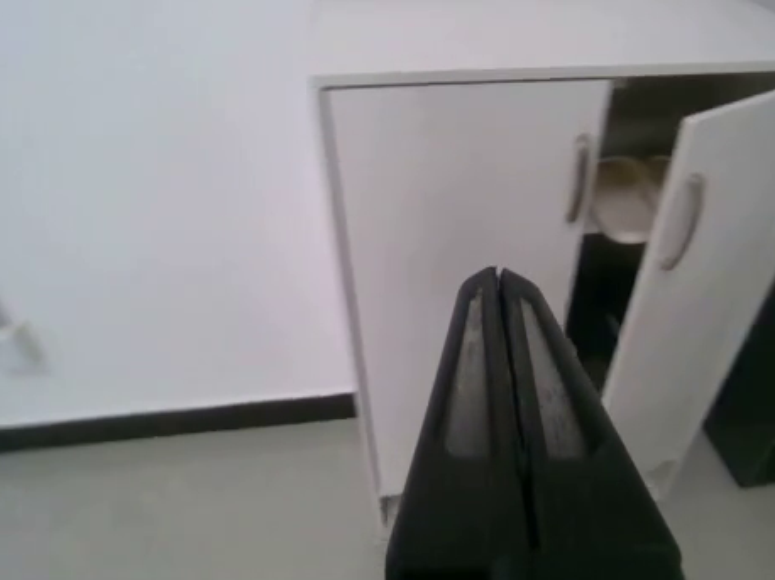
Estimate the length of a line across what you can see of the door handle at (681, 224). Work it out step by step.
Real size ≈ 8.9 cm
Edge pixels: (663, 267), (703, 176)
Apparent size = √((703 − 663)² + (267 − 176)²) = 99 px
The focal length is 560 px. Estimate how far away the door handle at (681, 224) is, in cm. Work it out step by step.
Distance = focal length × real size / apparent size = 560 × 8.9 / 99 = 50.3 cm
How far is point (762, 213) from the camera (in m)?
0.565
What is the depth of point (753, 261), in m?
0.615
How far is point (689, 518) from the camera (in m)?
0.983
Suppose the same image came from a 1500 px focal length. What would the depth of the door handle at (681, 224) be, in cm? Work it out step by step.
Distance = focal length × real size / apparent size = 1500 × 8.9 / 99 = 134.8 cm
